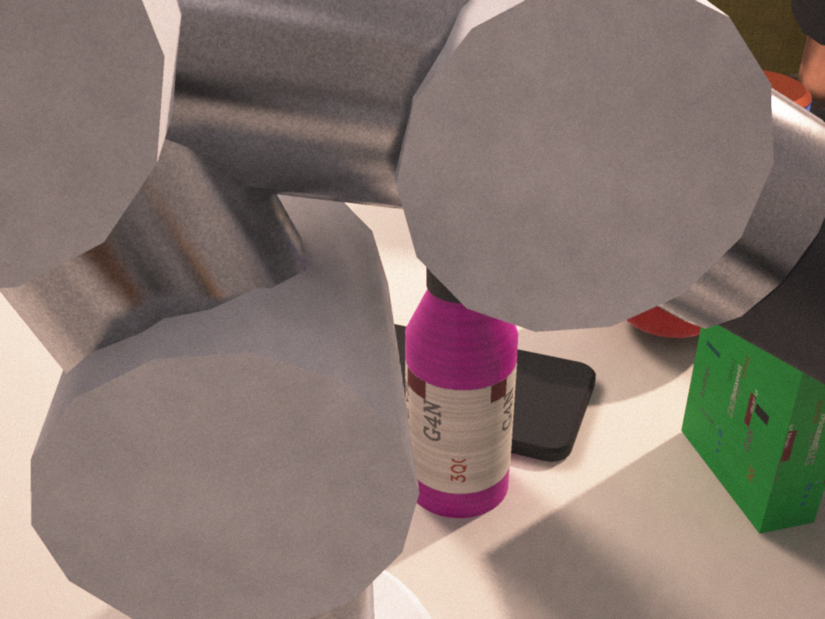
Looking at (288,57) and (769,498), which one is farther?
(769,498)

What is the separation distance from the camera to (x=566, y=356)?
52.4cm

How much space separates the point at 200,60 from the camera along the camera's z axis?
0.598 feet

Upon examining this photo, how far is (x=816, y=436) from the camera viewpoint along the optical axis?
38.5cm

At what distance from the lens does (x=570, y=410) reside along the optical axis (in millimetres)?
471

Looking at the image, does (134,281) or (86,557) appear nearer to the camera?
(134,281)

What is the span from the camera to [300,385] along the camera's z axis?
0.643 ft

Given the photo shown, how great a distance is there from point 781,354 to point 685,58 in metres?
0.106

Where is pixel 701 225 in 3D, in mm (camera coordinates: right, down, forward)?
(68, -20, 223)

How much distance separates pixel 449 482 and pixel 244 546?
0.651 feet

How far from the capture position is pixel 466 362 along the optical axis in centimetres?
37.5

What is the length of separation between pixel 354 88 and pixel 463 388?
203 mm

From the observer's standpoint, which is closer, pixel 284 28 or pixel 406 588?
pixel 284 28

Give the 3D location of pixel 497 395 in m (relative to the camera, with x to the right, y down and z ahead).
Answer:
(0.035, 0.035, 0.389)

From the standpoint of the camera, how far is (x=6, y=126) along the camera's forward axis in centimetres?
16.0

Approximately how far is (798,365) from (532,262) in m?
0.099

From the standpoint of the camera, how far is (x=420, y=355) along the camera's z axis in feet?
1.250
